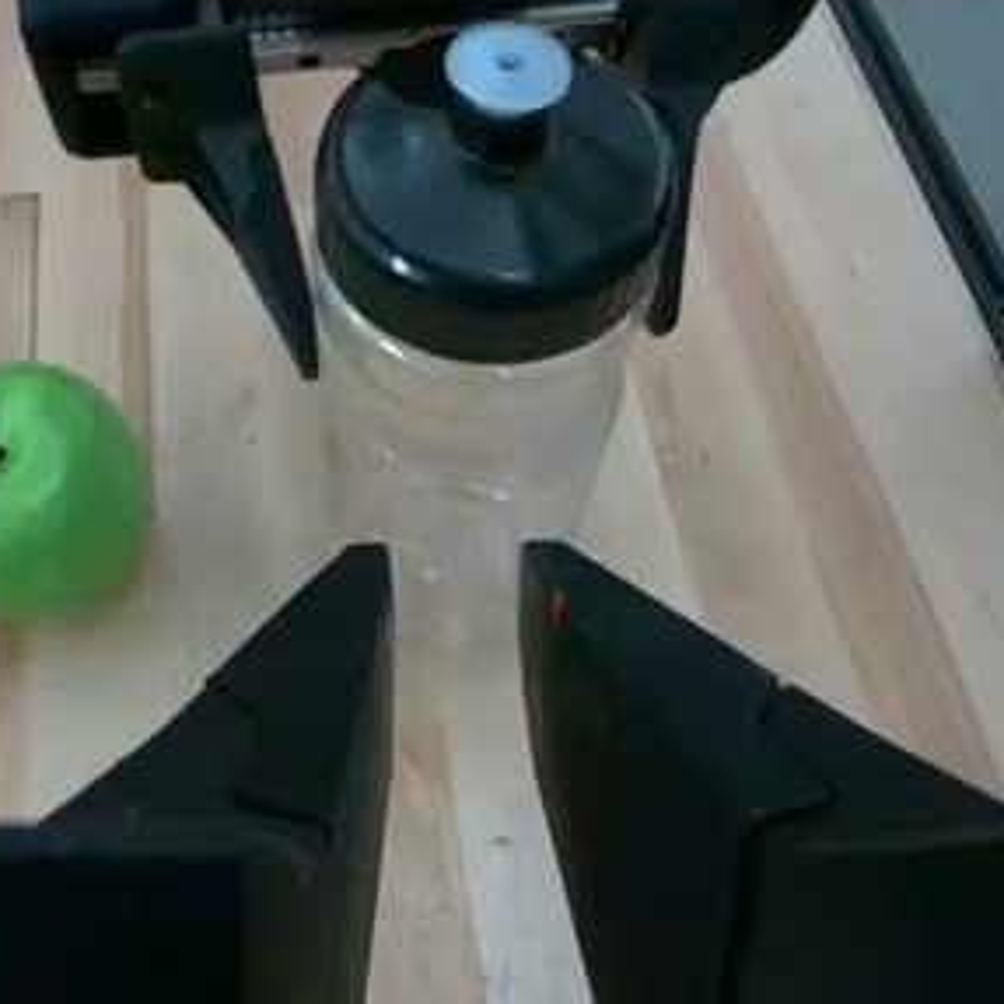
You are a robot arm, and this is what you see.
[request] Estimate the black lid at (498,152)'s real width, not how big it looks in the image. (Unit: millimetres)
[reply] From the image, the width of the black lid at (498,152) is estimated at 65 millimetres.
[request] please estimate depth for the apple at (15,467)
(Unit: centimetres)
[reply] In this image, the depth of the apple at (15,467) is roughly 32.9 centimetres.
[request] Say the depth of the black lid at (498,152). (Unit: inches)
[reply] Relative to the camera, the black lid at (498,152) sits at a depth of 8.0 inches.
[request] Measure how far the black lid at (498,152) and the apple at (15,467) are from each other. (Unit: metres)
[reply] distance from the black lid at (498,152) to the apple at (15,467) is roughly 0.190 metres
